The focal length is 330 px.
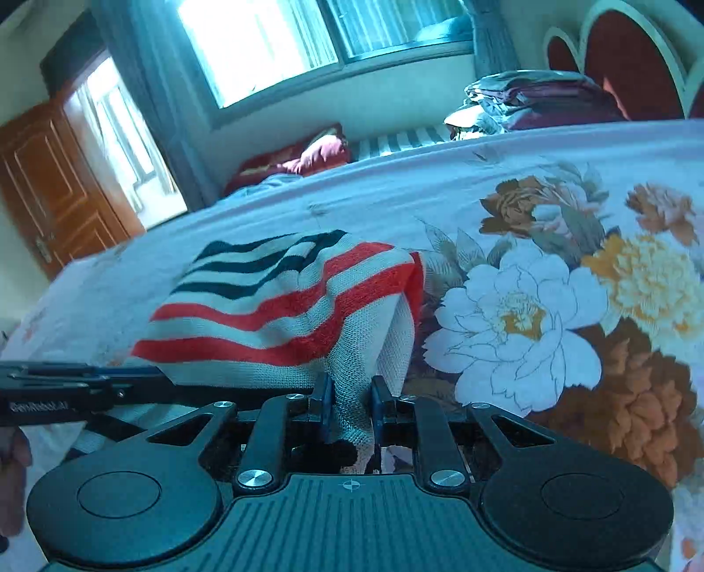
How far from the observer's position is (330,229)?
1.192 ft

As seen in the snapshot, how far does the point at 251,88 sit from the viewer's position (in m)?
1.693

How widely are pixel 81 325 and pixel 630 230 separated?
755mm

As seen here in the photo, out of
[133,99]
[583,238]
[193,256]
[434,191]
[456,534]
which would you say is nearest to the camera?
[456,534]

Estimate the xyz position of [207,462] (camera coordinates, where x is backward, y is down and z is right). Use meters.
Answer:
(-0.062, 0.035, -0.032)

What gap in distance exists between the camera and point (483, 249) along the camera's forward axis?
10.26 inches

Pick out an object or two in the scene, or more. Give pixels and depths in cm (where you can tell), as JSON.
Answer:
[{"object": "window", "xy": [273, 39]}, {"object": "sweater", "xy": [273, 317], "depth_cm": 20.5}, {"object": "wooden door", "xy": [53, 185]}]

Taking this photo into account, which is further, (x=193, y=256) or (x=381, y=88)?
(x=381, y=88)

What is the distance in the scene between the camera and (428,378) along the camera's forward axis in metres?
0.190

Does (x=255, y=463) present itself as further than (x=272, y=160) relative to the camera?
No

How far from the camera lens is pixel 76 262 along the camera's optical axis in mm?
711

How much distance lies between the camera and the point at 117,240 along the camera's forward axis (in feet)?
7.025

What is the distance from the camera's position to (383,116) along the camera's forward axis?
1627 mm

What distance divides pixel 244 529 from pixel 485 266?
24.5 centimetres

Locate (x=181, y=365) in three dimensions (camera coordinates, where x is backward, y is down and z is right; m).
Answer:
(-0.201, 0.042, -0.117)

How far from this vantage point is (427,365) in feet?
0.649

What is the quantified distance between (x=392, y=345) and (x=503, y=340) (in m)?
0.081

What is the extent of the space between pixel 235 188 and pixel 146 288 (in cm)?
115.5
